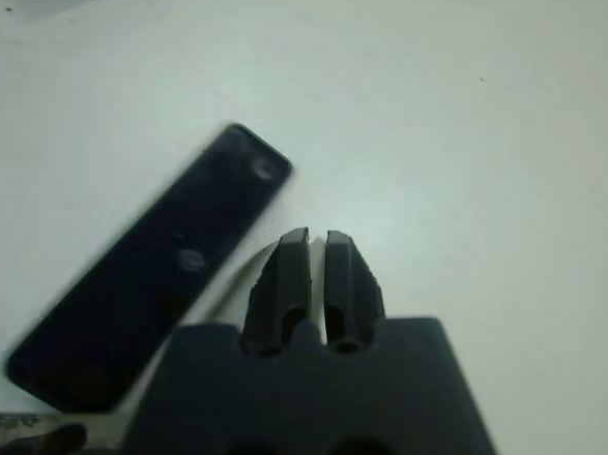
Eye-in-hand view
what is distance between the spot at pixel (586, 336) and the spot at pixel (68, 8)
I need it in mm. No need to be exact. 264
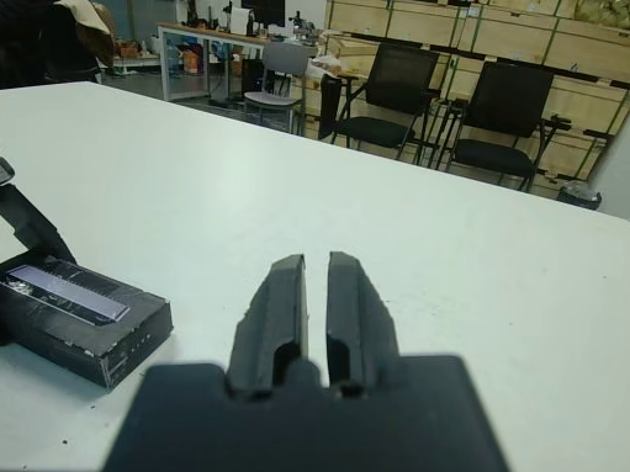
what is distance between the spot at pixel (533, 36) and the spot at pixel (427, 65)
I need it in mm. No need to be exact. 630
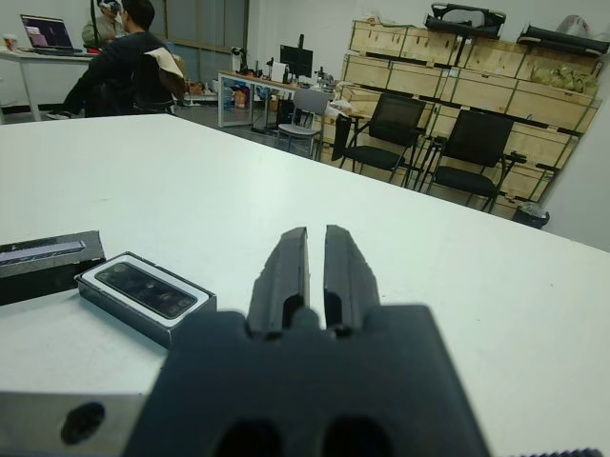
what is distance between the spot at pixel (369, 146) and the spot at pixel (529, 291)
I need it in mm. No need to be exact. 2512
